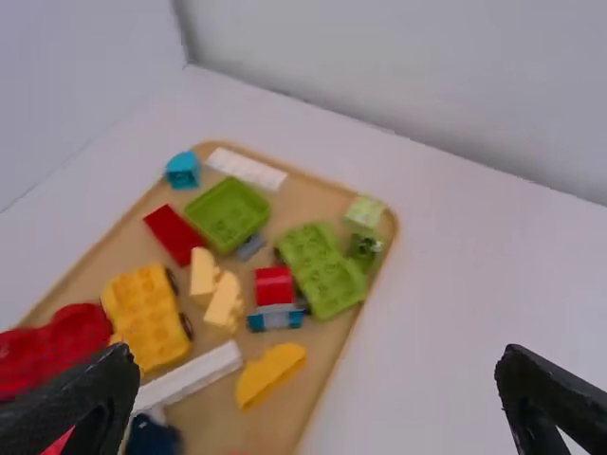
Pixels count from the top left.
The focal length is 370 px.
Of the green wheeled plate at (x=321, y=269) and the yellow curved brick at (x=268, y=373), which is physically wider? The green wheeled plate
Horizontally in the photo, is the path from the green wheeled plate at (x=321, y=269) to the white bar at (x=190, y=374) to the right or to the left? Left
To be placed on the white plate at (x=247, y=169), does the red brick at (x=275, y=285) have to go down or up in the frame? Up
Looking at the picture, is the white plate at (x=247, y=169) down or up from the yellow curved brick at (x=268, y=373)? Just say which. Up
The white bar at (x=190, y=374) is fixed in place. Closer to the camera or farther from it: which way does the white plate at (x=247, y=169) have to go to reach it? Closer
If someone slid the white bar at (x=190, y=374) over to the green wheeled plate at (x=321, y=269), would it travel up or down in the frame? Up
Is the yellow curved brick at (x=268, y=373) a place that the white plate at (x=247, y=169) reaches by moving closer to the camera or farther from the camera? Closer
